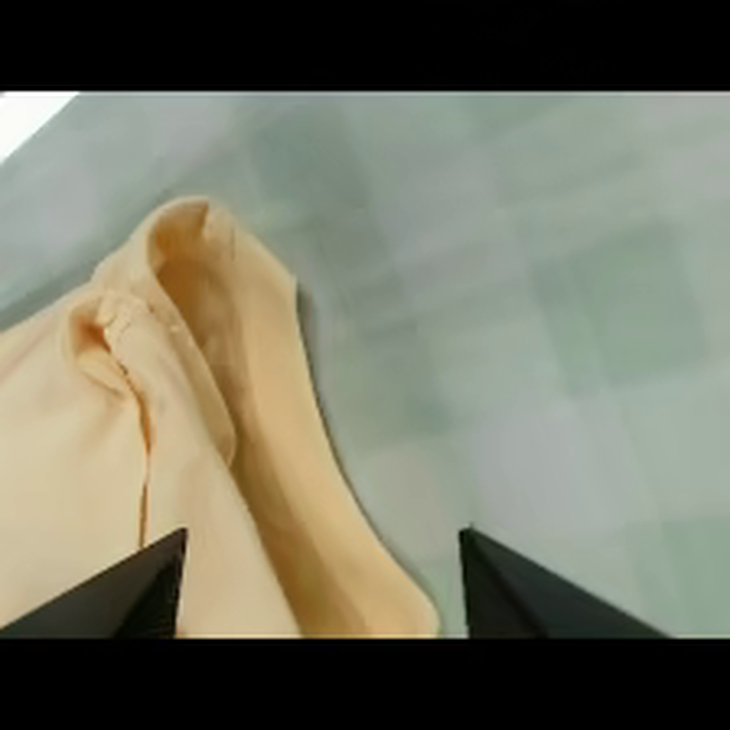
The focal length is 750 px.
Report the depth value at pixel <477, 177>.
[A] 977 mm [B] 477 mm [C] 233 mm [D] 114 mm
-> C
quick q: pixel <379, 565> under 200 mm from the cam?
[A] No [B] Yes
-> A
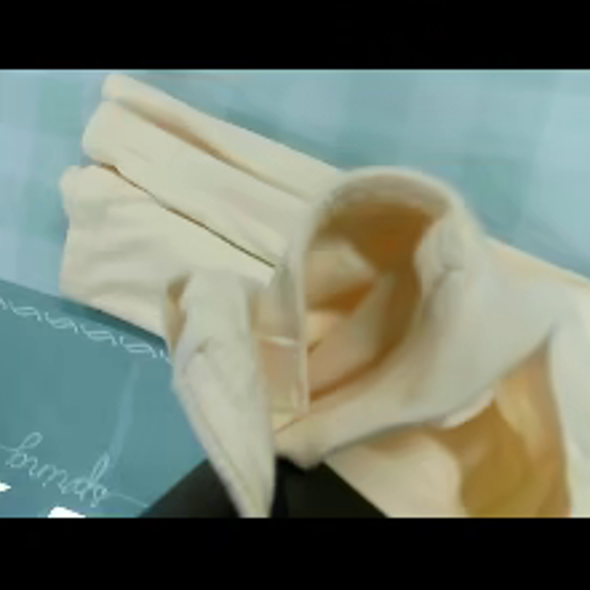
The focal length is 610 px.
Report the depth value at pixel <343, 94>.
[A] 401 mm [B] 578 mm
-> A
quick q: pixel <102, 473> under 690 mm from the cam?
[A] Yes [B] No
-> A
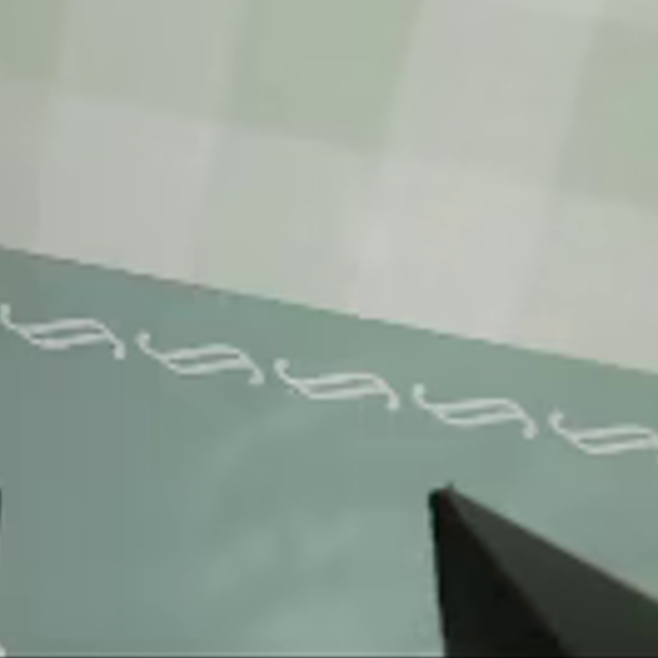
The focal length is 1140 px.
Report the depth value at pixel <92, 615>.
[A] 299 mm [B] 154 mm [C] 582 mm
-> A
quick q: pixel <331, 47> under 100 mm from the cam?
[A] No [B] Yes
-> A
